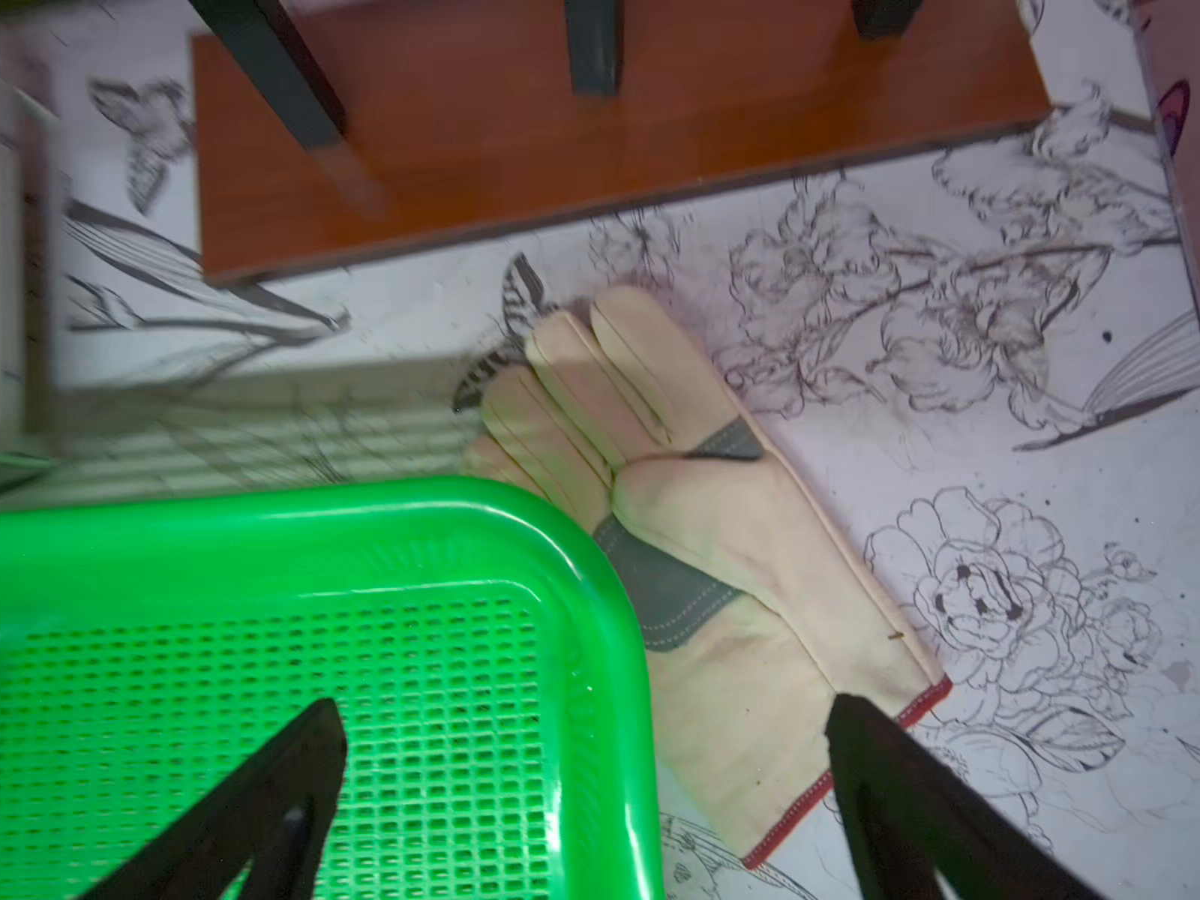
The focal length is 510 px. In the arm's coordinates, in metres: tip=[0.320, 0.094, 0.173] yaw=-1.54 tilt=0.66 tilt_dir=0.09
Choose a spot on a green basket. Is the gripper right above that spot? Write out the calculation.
Green basket: at (629, 663)
Going straight down, the gripper lands at: (600, 656)
Gap right in the picture ≈ 0.009 m
Gap up in the picture ≈ -0.001 m
Picture right, in the arm's axes = (cos(yaw), sin(yaw)) = (cos(-1.54), sin(-1.54)) = (0.031, -1.000)
Picture up, in the arm's axes = (-sin(yaw), cos(yaw)) = (1.000, 0.031)
Move = gap right × picture right + gap up × picture up = 0.009 × (0.031, -1.000) + (-0.001) × (1.000, 0.031) = (-0.001, -0.009) m
New position = tip + move = (0.320, 0.094) + (-0.001, -0.009) = (0.319, 0.085) m
Length of the move = √((-0.001)² + (-0.009)²) = 0.009 m
Lined up (within 0.02 m)? 0.009 < 0.02, so yes
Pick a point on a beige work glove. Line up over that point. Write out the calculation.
Beige work glove: at (722, 545)
Going straight down, the gripper lands at: (600, 656)
Gap right in the picture ≈ 0.056 m
Gap up in the picture ≈ 0.033 m
Picture right, in the arm's axes = (cos(yaw), sin(yaw)) = (cos(-1.54), sin(-1.54)) = (0.031, -1.000)
Picture up, in the arm's axes = (-sin(yaw), cos(yaw)) = (1.000, 0.031)
Move = gap right × picture right + gap up × picture up = 0.056 × (0.031, -1.000) + 0.033 × (1.000, 0.031) = (0.035, -0.055) m
New position = tip + move = (0.320, 0.094) + (0.035, -0.055) = (0.355, 0.039) m
Length of the move = √(0.035² + (-0.055)²) = 0.065 m
Lined up before moving (within 0.02 m)? 0.065 ≥ 0.02, so no
